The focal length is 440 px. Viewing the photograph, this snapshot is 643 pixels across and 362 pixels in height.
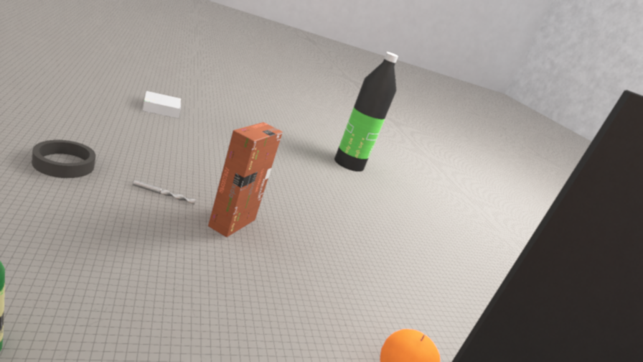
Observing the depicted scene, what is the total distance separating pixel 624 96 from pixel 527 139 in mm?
2323

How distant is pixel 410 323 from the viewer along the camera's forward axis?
0.694 m

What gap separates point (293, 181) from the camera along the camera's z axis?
100.6 centimetres

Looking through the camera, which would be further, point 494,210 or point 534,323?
point 494,210

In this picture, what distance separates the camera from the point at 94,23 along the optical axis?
1.624m

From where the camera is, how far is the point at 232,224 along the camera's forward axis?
72.8cm

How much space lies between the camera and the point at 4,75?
0.998 m

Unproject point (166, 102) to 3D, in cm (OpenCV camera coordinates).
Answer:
(-38.8, -19.6, 109.8)

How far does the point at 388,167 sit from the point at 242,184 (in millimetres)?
685

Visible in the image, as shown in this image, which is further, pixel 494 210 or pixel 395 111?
pixel 395 111

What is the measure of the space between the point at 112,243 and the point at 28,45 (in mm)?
892

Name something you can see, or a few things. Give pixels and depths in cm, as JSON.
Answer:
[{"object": "bottle", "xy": [367, 115], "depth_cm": 111.4}, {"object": "box", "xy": [244, 177], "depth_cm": 68.7}]

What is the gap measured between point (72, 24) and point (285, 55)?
101.3 centimetres

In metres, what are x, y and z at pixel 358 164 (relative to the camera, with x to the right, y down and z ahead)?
(0.098, -0.045, 1.173)

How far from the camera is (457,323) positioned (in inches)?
28.91

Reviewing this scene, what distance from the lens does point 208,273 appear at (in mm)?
643

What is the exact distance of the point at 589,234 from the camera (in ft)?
1.136
